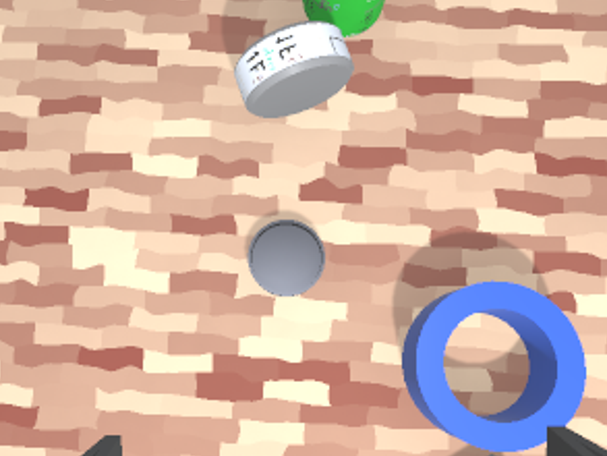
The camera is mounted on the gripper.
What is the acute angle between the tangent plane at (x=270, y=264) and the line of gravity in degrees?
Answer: 90°
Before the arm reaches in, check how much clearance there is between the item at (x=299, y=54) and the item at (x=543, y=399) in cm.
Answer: 17.4 cm
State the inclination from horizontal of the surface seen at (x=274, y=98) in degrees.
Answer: 90°
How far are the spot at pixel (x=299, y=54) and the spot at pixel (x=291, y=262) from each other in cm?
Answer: 15.4 cm
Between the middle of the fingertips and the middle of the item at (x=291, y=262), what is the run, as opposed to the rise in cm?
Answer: 9.7 cm
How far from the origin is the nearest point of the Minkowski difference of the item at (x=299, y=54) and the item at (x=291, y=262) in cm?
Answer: 8.1 cm
